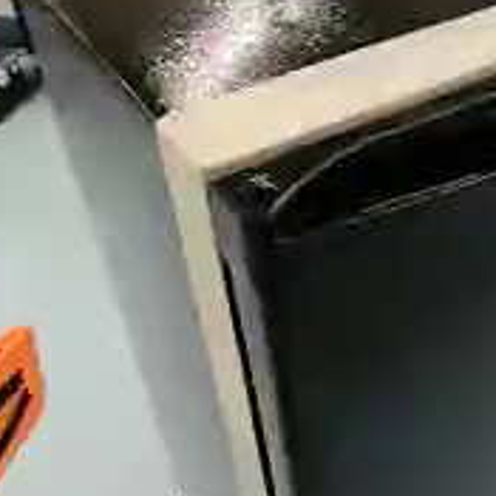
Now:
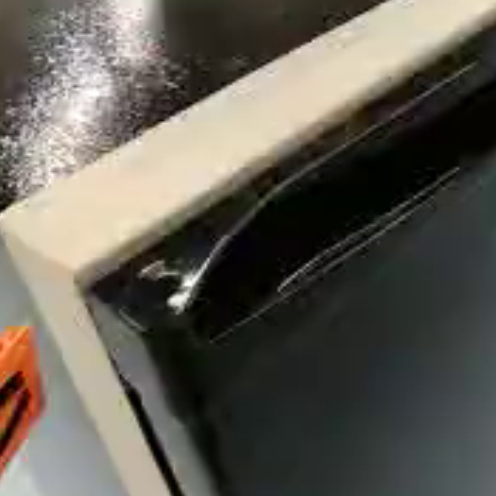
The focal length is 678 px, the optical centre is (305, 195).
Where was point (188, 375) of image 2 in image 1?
[268, 267]
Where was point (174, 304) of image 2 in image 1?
[268, 209]
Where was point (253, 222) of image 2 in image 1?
[345, 160]
